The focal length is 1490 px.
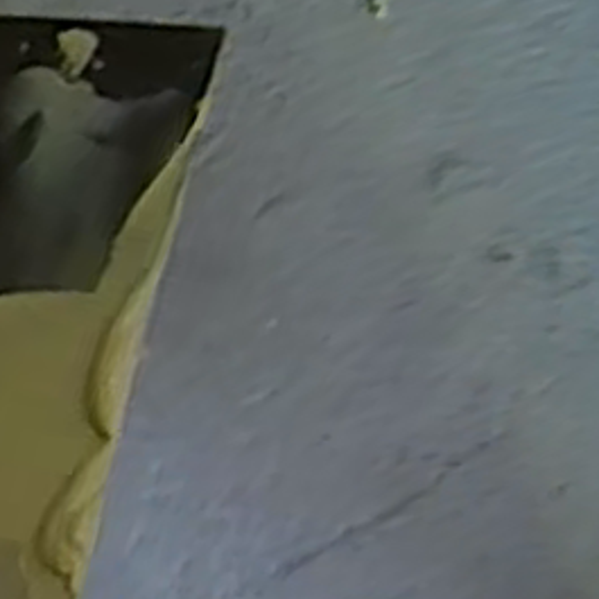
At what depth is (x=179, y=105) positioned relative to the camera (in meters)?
0.33

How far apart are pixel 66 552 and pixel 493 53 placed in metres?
0.31

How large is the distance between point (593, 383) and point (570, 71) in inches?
4.47

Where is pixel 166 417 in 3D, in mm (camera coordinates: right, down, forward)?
(-49, 43, 540)

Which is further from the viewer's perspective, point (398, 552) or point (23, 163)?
point (398, 552)

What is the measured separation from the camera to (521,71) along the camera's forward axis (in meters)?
0.54

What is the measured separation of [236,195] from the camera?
0.54m

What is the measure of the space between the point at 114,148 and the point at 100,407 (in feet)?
0.20

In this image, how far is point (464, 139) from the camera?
21.34 inches

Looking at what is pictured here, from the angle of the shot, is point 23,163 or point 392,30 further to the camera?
point 392,30

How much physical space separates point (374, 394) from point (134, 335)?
0.25 meters

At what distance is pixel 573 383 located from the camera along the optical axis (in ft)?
1.80

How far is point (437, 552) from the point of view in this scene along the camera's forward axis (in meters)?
0.55

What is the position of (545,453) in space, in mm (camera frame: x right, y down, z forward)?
(92, 57, 551)

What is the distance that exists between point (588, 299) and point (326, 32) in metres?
0.14

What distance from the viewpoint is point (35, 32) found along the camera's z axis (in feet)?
1.12

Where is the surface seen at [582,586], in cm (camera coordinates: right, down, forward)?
(10.7, 10.8, 55.5)

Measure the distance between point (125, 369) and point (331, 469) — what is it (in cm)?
25.5

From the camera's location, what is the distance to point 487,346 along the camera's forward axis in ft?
1.80

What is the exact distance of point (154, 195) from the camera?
318mm
